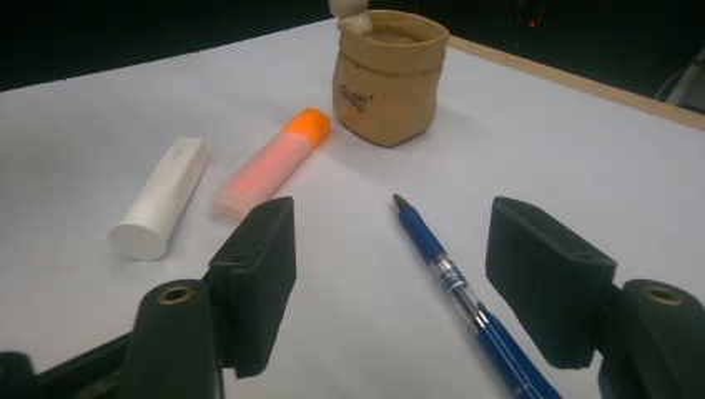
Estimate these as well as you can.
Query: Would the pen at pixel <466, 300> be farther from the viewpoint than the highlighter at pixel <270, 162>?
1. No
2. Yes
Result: 1
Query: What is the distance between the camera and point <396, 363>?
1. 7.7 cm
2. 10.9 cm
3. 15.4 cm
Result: 3
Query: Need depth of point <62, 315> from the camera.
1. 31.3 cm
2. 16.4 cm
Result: 2
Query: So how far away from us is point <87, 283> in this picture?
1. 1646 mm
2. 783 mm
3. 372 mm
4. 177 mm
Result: 4
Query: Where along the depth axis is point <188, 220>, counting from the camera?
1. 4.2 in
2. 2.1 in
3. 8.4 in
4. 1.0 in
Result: 3
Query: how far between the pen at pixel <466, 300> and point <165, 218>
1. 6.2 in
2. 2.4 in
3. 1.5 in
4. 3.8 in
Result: 1
